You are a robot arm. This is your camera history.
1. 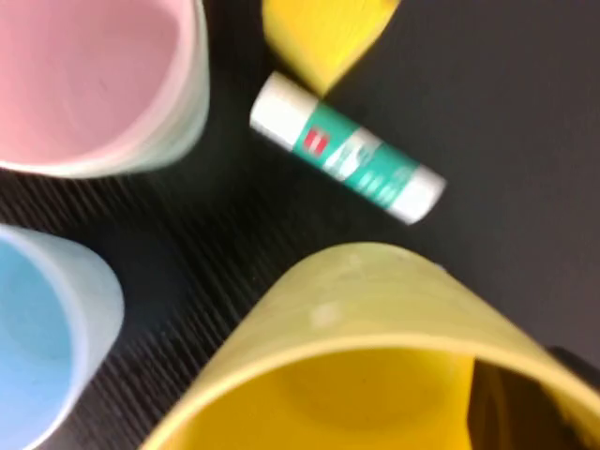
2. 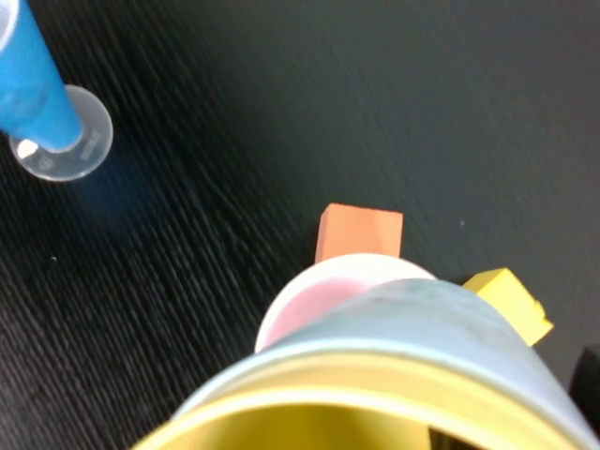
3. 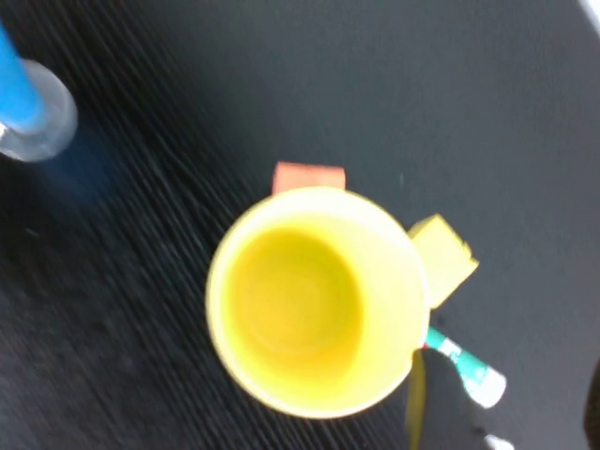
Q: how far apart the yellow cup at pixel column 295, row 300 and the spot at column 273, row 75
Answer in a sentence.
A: They're about 0.132 meters apart.
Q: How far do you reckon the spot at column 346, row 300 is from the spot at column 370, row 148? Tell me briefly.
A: Somewhere around 0.097 meters.
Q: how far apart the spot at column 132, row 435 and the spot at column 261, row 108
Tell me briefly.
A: Looks like 0.196 meters.
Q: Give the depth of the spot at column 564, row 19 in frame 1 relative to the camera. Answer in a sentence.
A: I'd estimate 0.263 meters.
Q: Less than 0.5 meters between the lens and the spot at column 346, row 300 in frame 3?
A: yes
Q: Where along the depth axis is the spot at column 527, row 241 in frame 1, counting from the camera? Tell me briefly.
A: Somewhere near 0.272 meters.
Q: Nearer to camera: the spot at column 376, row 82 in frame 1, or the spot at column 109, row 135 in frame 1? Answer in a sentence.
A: The spot at column 109, row 135 in frame 1 is in front.
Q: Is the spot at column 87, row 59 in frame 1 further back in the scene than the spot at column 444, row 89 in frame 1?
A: no
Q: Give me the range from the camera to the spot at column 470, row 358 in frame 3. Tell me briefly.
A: 0.332 meters from the camera.
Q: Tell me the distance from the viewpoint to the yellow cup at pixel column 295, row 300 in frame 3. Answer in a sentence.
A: That's 0.305 meters.
